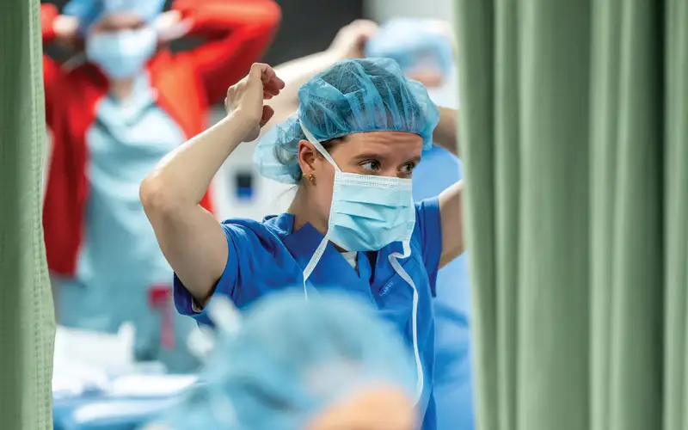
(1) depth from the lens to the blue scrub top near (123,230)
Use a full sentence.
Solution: Along the camera's viewing axis, the blue scrub top near (123,230) is 2.63 m out.
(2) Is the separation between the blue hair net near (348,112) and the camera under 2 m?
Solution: yes
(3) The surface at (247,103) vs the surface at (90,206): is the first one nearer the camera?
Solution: yes
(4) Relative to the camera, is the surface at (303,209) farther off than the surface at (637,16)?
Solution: yes
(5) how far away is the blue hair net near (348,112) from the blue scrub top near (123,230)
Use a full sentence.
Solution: The vector from the blue scrub top near (123,230) to the blue hair net near (348,112) has a length of 1.30 m.
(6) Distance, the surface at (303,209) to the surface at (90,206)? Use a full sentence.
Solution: The Euclidean distance from the surface at (303,209) to the surface at (90,206) measures 1.29 m.
